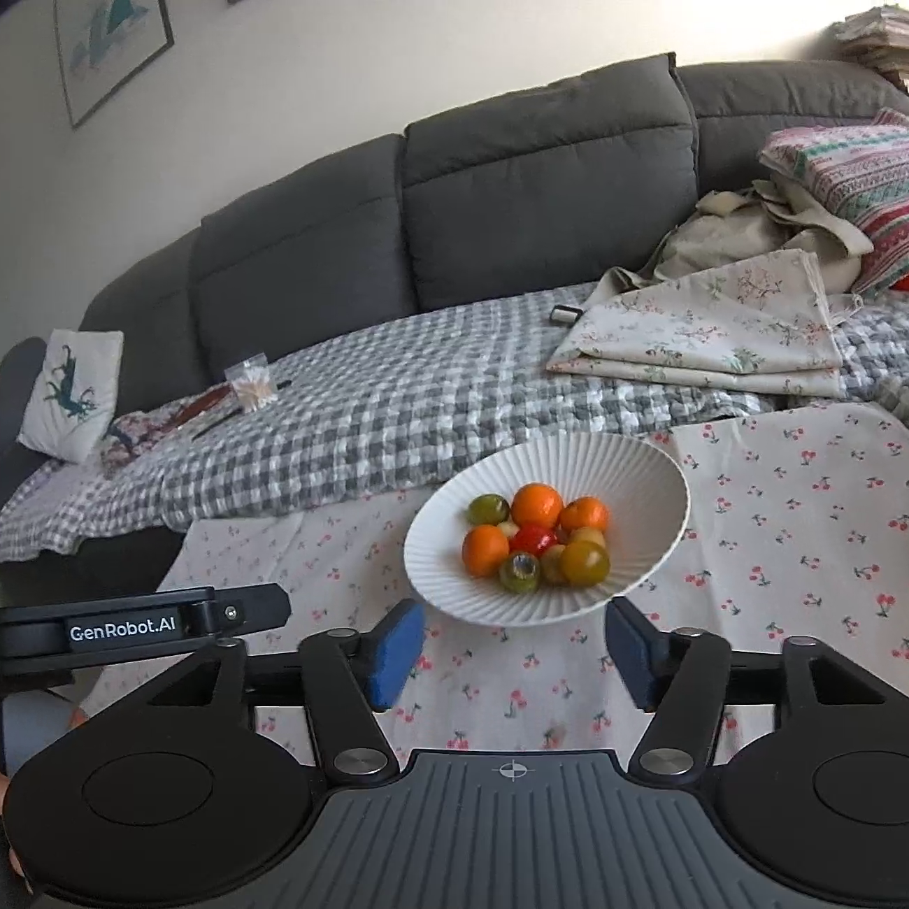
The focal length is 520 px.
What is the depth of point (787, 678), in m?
0.07
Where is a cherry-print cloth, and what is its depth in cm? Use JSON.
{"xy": [826, 525], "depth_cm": 32.6}
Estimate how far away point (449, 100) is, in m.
0.96
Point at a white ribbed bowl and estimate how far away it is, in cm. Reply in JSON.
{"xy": [644, 490], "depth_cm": 38.9}
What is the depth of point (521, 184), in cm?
84.8
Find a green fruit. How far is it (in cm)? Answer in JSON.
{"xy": [488, 509], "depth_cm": 41.0}
